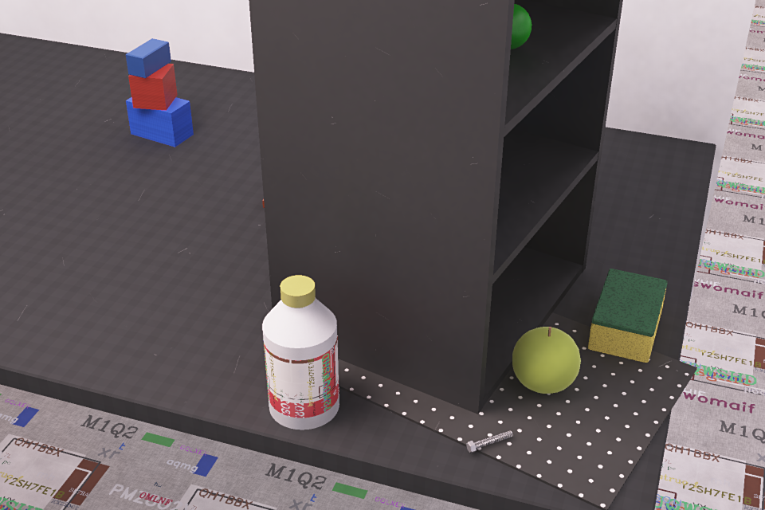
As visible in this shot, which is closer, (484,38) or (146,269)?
(484,38)

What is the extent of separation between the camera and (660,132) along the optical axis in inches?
55.85

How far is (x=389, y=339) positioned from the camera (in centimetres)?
98.2

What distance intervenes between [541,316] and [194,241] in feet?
1.356

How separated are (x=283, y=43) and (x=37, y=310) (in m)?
0.437

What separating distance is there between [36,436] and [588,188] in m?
1.327

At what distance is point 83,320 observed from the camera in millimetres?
1089

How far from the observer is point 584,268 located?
45.58 inches

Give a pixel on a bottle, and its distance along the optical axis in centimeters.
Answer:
(301, 357), 90.8 centimeters

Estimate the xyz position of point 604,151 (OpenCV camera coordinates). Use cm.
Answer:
(29.5, -13.8, 138.5)

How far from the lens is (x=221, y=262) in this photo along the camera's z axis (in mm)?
1175

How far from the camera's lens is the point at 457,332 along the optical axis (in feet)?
3.058

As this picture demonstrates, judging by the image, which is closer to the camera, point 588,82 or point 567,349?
point 567,349

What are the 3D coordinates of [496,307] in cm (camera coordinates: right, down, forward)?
(11.9, 5.5, 108.7)

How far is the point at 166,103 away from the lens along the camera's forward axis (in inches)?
53.77

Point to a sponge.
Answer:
(627, 315)

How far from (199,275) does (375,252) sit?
297 mm

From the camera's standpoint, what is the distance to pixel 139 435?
6.557 feet
